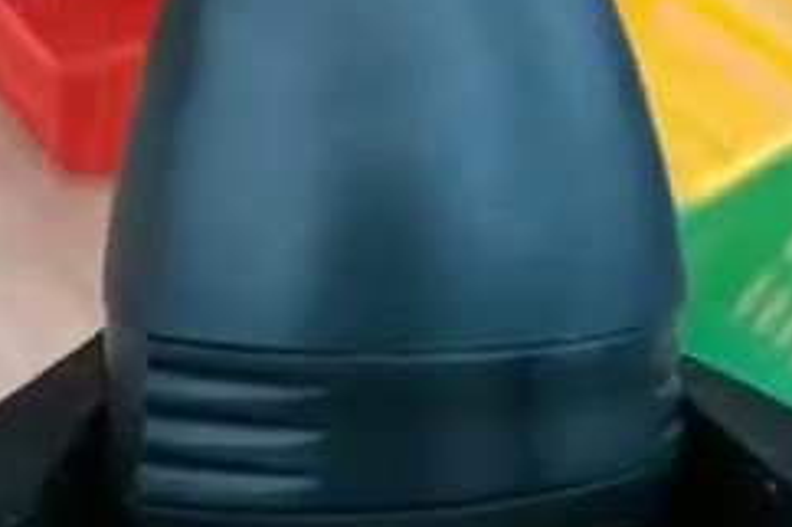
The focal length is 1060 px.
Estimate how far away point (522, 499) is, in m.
0.070
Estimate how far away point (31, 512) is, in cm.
6.7
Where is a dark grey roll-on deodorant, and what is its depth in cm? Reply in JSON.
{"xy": [391, 217], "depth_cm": 7.1}
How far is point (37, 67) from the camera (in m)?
0.305
